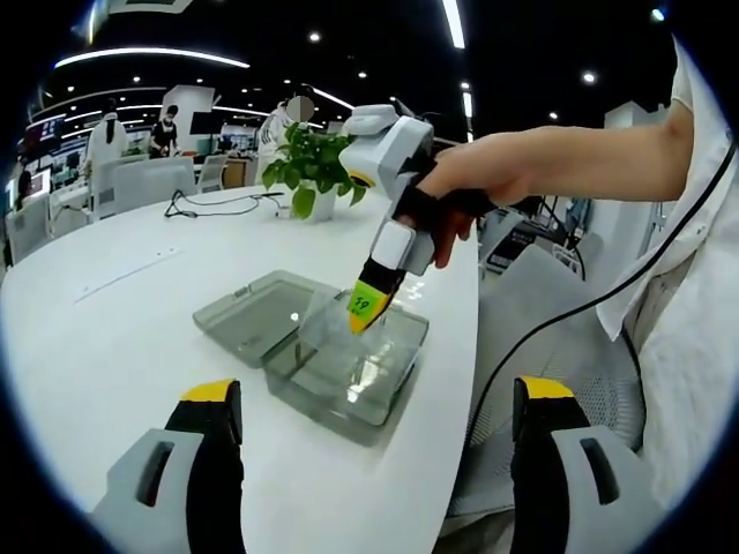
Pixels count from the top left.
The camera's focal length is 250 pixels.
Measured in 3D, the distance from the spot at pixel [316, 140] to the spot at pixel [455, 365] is 0.671 m.
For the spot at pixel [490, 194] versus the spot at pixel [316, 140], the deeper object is the spot at pixel [316, 140].
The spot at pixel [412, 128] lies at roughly 0.167 m from the camera.
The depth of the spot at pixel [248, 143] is 4.463 m.
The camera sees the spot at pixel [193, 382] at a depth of 0.175 m.
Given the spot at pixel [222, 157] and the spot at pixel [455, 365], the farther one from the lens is the spot at pixel [222, 157].
